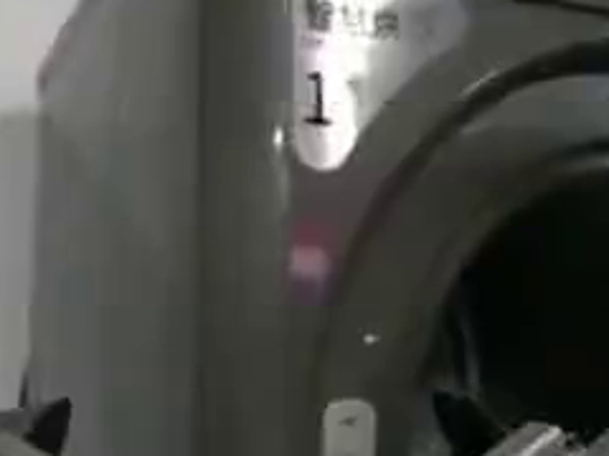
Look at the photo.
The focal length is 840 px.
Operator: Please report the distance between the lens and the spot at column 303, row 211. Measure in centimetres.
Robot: 48.5 cm
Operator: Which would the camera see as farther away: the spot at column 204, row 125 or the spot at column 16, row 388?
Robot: The spot at column 16, row 388
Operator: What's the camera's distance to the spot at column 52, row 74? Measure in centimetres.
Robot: 100.8 cm
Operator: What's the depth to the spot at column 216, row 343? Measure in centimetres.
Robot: 47.3 cm
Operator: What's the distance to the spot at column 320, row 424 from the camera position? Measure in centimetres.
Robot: 48.9 cm
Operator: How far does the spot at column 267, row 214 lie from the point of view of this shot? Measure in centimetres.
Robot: 47.9 cm
